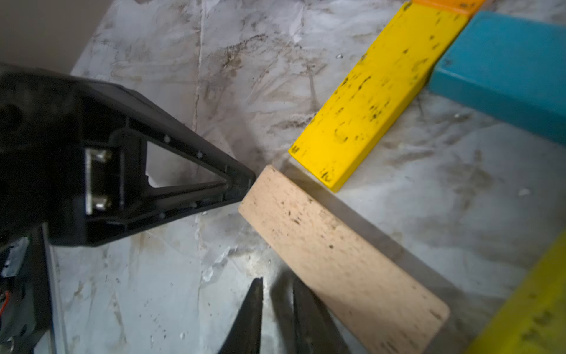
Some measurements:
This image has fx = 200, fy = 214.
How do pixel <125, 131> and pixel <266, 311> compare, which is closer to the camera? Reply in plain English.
I'd say pixel <125, 131>.
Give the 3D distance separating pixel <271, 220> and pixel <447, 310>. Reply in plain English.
About 0.070 meters.
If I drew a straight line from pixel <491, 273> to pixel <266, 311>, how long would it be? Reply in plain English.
roughly 0.095 meters
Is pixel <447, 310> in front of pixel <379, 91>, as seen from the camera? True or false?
true
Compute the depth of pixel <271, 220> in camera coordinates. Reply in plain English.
Roughly 0.097 meters.
